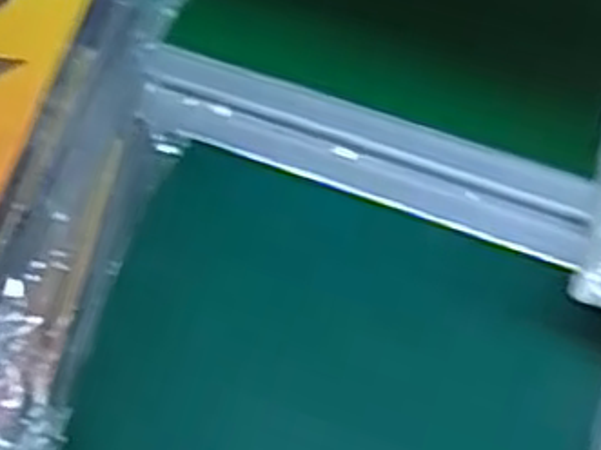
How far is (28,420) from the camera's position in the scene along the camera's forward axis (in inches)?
12.62

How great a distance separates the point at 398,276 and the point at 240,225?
0.055 metres

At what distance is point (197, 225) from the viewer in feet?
1.305

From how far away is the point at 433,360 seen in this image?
1.241 feet

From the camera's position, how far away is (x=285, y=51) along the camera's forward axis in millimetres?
1162

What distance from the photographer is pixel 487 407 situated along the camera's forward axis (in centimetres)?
37.4

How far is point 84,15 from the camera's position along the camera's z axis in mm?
330

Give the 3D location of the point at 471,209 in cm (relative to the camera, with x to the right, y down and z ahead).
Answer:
(6.1, -0.6, 43.9)

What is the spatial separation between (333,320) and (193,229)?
57 millimetres

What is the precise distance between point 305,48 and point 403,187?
28.78 inches

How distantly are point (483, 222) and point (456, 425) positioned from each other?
0.303 ft

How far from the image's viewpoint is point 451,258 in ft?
1.280

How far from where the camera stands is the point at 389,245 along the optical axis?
15.44 inches

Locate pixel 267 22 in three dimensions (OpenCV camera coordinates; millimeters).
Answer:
(-33, -197, 1146)

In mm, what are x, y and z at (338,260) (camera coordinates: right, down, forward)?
(12, 12, 390)

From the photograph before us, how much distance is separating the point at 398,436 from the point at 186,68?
0.524ft

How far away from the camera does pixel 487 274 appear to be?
38.8 centimetres
